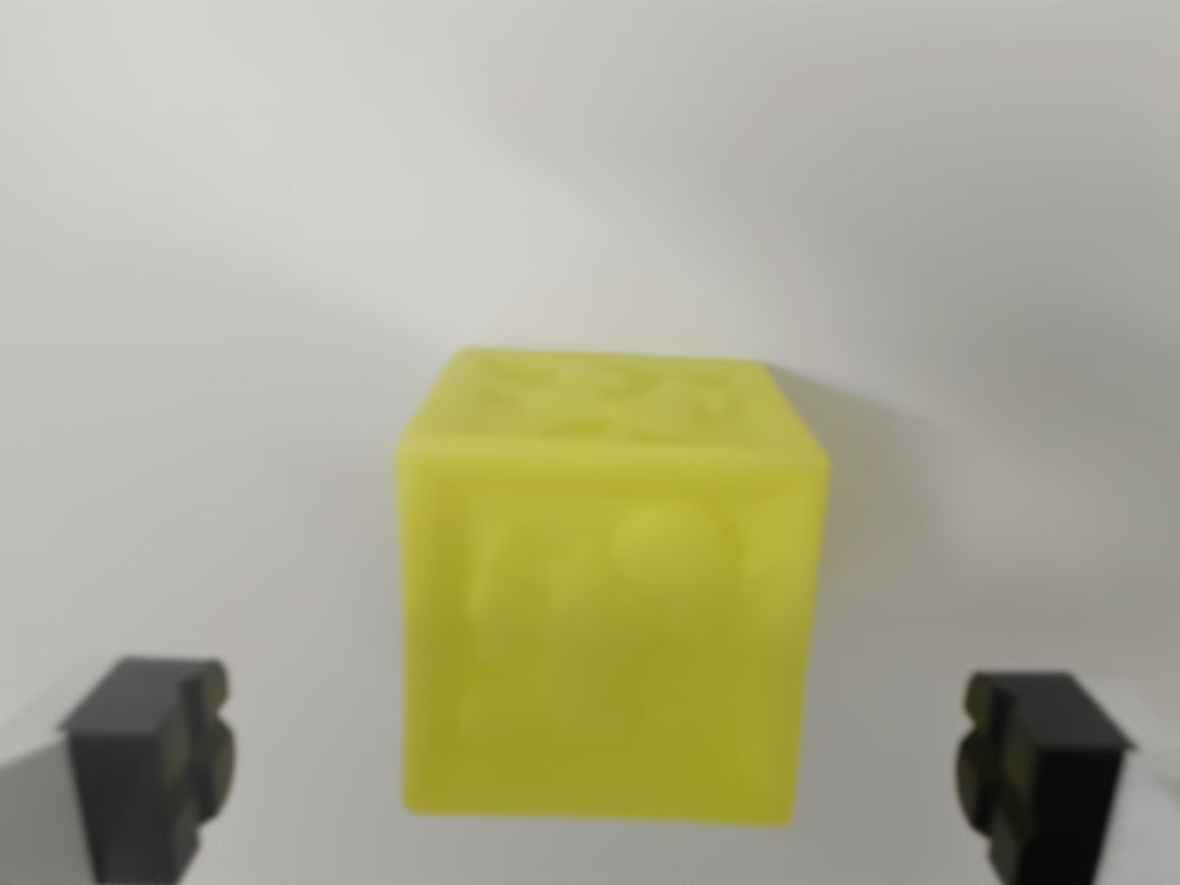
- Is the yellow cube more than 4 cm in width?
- Yes
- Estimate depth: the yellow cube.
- 11.9 cm
